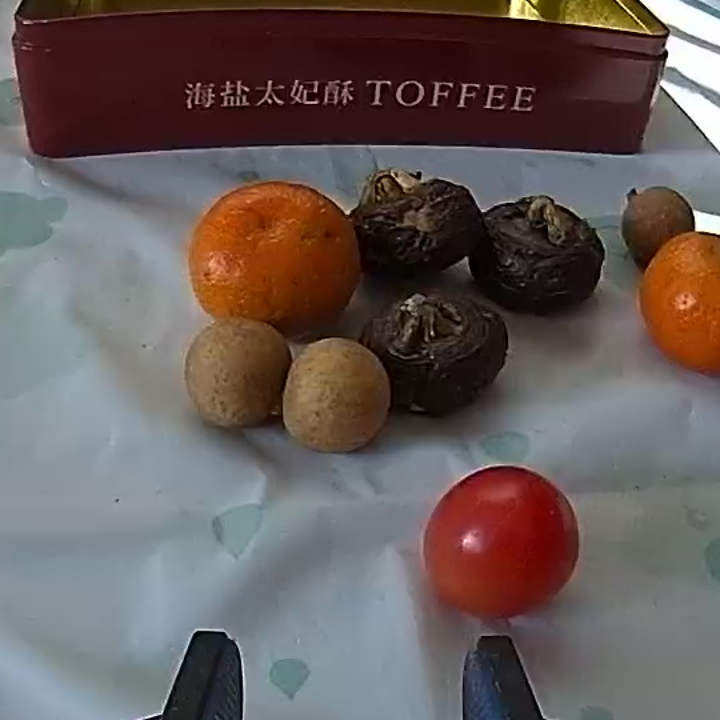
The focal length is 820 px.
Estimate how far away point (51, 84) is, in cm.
24.0
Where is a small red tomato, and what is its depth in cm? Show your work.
Pixel: (502, 536)
Endpoints: (429, 578), (571, 507)
Span in pixels = √((571 - 429)² + (578 - 507)²) = 159 px
Physical span ≈ 3.0 cm
Depth = focal length × physical span / span in pixels = 820 × 3.0 / 159 = 15.5 cm
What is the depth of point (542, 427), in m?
0.20
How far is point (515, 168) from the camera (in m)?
0.27
